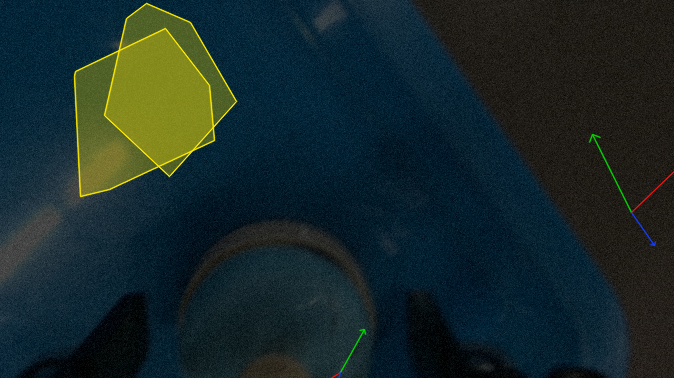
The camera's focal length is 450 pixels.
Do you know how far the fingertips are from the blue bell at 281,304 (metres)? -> 0.037 meters.
